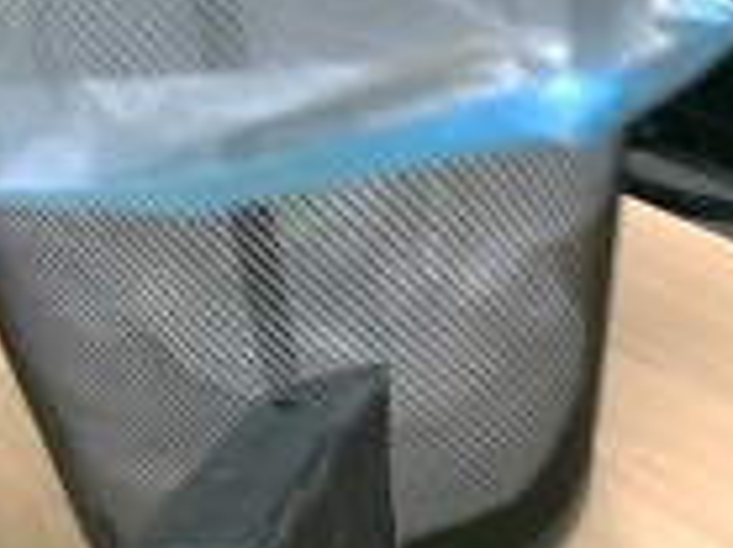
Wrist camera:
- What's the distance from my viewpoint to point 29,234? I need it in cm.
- Approx. 31 cm.
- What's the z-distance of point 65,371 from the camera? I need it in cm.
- Approx. 34 cm.
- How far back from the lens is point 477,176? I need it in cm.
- Approx. 30 cm.
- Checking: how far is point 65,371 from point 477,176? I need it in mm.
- Approx. 128 mm.
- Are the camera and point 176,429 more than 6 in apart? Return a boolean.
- True
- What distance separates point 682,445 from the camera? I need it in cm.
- Approx. 44 cm.
